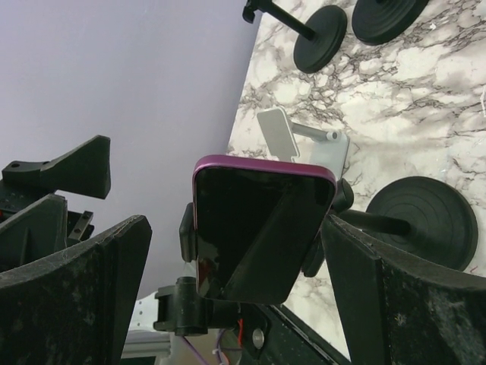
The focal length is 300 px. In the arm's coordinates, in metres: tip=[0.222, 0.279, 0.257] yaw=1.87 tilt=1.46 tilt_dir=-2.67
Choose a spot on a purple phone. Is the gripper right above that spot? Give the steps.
Purple phone: pixel (260, 209)
Spot straight below the gripper: (298, 237)
Gap right in the image ≈ 0.003 m
Gap up in the image ≈ 0.011 m
Image right, in the arm's axes = (cos(yaw), sin(yaw)) = (cos(1.87), sin(1.87)) = (-0.295, 0.956)
Image up, in the arm's axes = (-sin(yaw), cos(yaw)) = (-0.956, -0.295)
Move = gap right · image right + gap up · image up = 0.003 · (-0.295, 0.956) + 0.011 · (-0.956, -0.295) = (-0.011, 0.000) m
Target = tip + move = (0.222, 0.279) + (-0.011, 0.000) = (0.211, 0.279) m
Length of the move = √((-0.011)² + 0.000²) = 0.011 m
Lined up (within 0.02 m)? 0.011 < 0.02, so yes
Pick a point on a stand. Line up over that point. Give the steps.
Stand: pixel (380, 20)
Spot straight below the gripper: (298, 237)
Gap right in the image ≈ 0.018 m
Gap up in the image ≈ 0.317 m
Image right, in the arm's axes = (cos(yaw), sin(yaw)) = (cos(1.87), sin(1.87)) = (-0.295, 0.956)
Image up, in the arm's axes = (-sin(yaw), cos(yaw)) = (-0.956, -0.295)
Move = gap right · image right + gap up · image up = 0.018 · (-0.295, 0.956) + 0.317 · (-0.956, -0.295) = (-0.308, -0.076) m
Target = tip + move = (0.222, 0.279) + (-0.308, -0.076) = (-0.086, 0.203) m
Length of the move = √((-0.308)² + (-0.076)²) = 0.317 m
Lined up before moving (within 0.02 m)? 0.317 ≥ 0.02, so no
